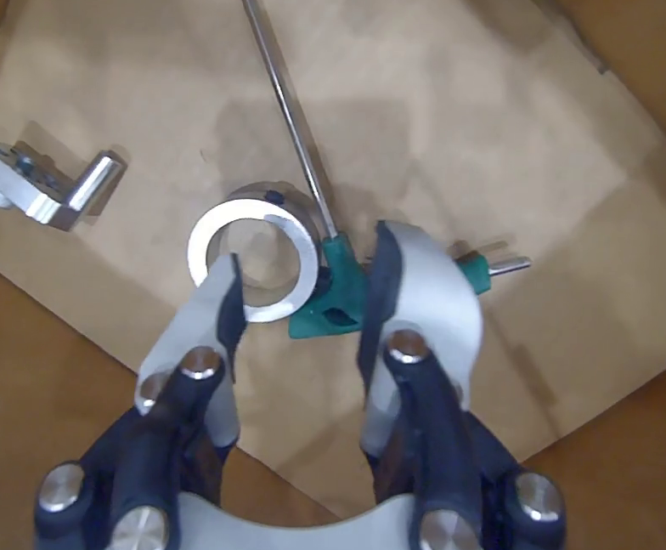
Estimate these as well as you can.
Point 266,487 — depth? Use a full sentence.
In camera coordinates, point 266,487 has a depth of 20.1 centimetres.
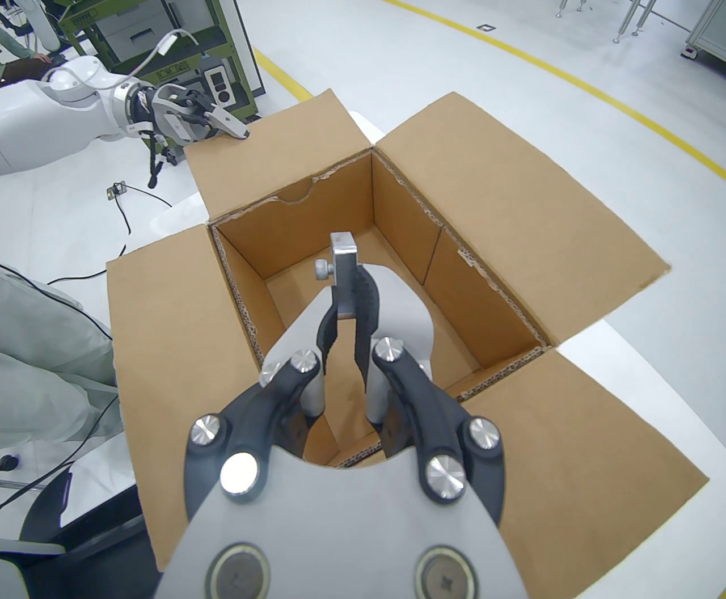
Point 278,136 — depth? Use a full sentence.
In camera coordinates, point 278,136 has a depth of 36.7 centimetres.
